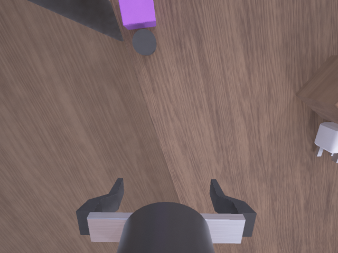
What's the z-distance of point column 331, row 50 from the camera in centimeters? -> 22.7 cm
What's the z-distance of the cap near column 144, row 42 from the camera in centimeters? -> 18.6 cm
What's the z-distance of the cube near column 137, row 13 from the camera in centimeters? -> 17.5 cm
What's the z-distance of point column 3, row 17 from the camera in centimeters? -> 76.0 cm
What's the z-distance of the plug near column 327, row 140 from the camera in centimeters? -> 24.8 cm
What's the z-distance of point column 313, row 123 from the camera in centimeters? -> 26.3 cm
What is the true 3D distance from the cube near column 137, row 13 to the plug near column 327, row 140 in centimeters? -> 29.0 cm
